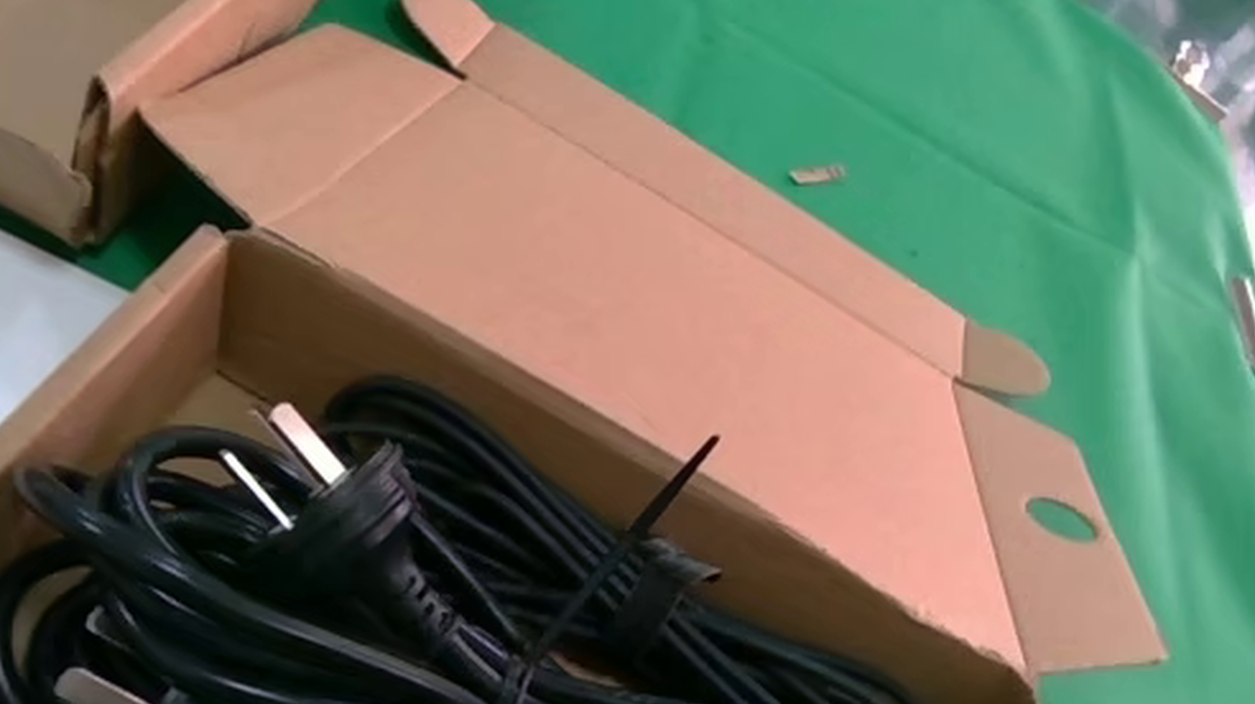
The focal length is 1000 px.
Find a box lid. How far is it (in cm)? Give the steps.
Location: (501, 197)
Endpoints: (265, 52), (1145, 604)
Apparent size = √((1145 − 265)² + (604 − 52)²) = 1039 px
True size ≈ 32.8 cm
Depth = focal length × true size / apparent size = 1000 × 32.8 / 1039 = 31.6 cm
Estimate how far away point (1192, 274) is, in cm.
57.1
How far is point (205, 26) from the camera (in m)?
0.269
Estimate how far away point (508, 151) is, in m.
0.354
